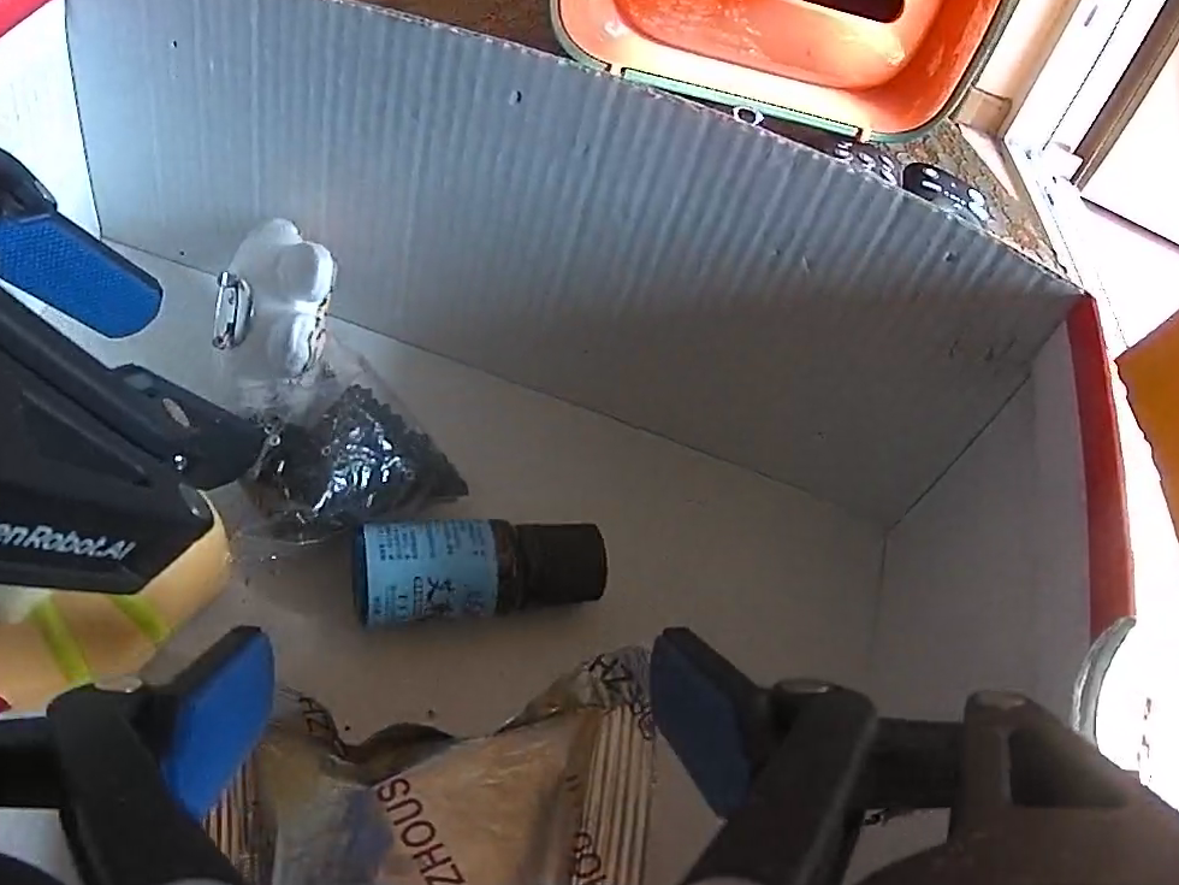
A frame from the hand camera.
- In this image, would the dark bottle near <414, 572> be right or left of the box near <829, 420>? Return JSON.
- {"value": "left"}
- For grasp planning: is the width of the dark bottle more than 4 centimetres? Return JSON.
- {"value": false}
- Which way does the dark bottle have to go in the picture to reach the box near <829, 420>? Up or down? Return JSON.
- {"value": "up"}
